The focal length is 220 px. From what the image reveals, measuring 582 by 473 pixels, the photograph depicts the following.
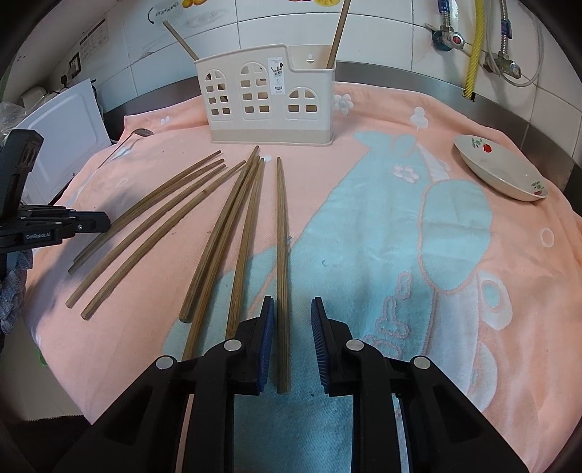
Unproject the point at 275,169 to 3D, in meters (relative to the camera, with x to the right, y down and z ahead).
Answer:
(-0.017, -0.087, 0.240)

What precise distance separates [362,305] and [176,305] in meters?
0.121

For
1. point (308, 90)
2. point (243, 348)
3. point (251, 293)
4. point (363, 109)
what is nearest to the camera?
point (243, 348)

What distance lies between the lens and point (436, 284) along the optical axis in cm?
13.1

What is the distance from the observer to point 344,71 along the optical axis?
29.7cm

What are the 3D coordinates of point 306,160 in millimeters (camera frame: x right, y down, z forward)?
(19, -103, 251)

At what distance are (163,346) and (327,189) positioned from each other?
189 millimetres

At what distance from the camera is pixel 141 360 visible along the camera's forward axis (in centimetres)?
10.7

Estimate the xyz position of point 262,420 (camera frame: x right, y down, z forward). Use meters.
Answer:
(-0.014, 0.087, 0.088)

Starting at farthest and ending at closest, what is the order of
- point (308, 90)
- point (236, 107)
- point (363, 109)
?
1. point (363, 109)
2. point (236, 107)
3. point (308, 90)

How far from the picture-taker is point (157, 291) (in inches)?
5.60

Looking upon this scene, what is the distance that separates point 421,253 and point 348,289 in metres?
0.067

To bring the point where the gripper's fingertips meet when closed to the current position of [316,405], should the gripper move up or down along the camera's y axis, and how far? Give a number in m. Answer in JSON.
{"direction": "down", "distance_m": 0.043}

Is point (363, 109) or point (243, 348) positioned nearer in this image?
point (243, 348)

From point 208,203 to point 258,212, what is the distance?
0.184ft

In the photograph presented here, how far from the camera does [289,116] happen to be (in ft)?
0.835

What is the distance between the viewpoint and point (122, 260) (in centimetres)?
16.5

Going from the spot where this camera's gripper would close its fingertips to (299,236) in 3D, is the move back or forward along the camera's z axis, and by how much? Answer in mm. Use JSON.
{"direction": "forward", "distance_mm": 40}

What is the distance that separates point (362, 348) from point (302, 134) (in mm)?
273

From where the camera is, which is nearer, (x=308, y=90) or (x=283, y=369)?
(x=283, y=369)

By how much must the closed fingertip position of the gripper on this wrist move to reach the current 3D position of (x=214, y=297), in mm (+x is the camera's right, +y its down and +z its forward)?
(-51, -4, 9)

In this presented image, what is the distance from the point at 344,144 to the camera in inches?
10.99

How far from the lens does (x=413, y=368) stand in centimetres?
5.8

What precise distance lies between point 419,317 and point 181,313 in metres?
0.151

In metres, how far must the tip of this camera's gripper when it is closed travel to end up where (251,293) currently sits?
0.029

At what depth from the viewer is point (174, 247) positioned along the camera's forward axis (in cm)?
17.0

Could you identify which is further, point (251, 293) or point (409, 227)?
point (409, 227)
